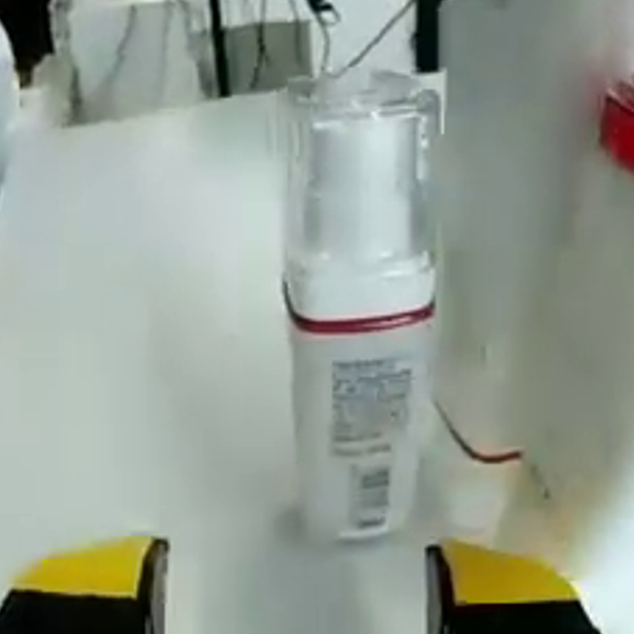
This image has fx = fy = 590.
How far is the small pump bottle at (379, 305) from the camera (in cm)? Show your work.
True size ~ 2.9 cm
Edge pixels: (285, 304), (433, 306)
Size in the image = sqrt((433 - 285)**2 + (306 - 304)**2) = 148 px
Distance from the camera = focal length * true size / size in the image = 590 * 2.9 / 148 = 11.6 cm
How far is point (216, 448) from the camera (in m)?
0.192
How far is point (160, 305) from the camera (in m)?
0.266
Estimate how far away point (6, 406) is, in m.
0.212
